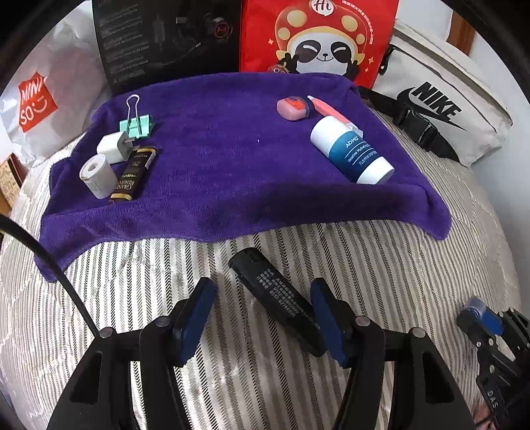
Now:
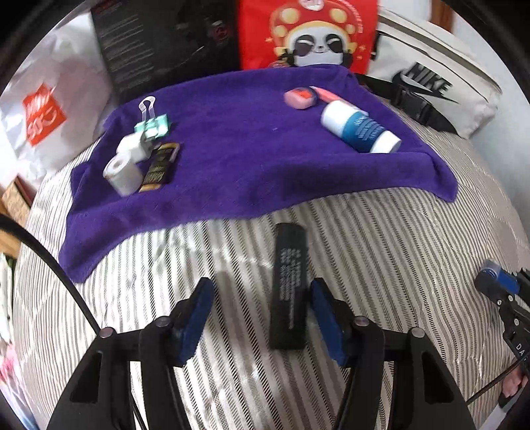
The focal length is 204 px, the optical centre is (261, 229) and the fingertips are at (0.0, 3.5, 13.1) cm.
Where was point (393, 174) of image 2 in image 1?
[379, 206]
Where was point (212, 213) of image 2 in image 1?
[174, 233]
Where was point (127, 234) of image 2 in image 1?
[95, 241]
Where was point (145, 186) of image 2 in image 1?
[116, 194]
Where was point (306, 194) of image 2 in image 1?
[277, 221]
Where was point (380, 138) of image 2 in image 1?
[370, 165]
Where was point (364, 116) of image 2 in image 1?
[356, 138]
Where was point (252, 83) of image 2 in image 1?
[246, 87]
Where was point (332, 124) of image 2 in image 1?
[321, 142]
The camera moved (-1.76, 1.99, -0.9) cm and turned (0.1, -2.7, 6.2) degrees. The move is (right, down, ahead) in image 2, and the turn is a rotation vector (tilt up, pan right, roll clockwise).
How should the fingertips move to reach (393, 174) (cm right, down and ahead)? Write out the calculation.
Same point in image 1: (379, 206)
Lens distortion: too large to triangulate
Depth by eye ~ 14.0 cm
Right of the camera ~ 11.0 cm
Down from the camera ~ -4.6 cm
From the fingertips = (right, down, depth) - fingertips = (11.0, -4.6, 14.0) - (0.0, 3.5, 13.1) = (11.0, -8.1, 0.9) cm
Between the fingers? no
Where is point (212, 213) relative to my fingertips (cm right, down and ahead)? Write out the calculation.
Same point in image 1: (174, 233)
Lens distortion: small
With the camera's turn undone = (174, 233) rotated by (-0.1, 2.7, -6.2) degrees = (186, 242)
Disparity in y = 242 - 213 = 29 px
Pixels from centre = 242 - 229 = 13 px
Depth = (focal length * move down - pixels from centre * move ahead) / disparity = (204 * 1.99 - 13 * (-0.9)) / 29 = (405.96 - (-11.7)) / 29 = 417.66 / 29 = 14.4 cm
Right of the camera ~ -3.6 cm
Down from the camera ~ -1.2 cm
From the fingertips = (right, down, depth) - fingertips = (-3.6, -1.2, 14.4) - (0.0, 3.5, 13.1) = (-3.6, -4.7, 1.3) cm
Between the fingers? no
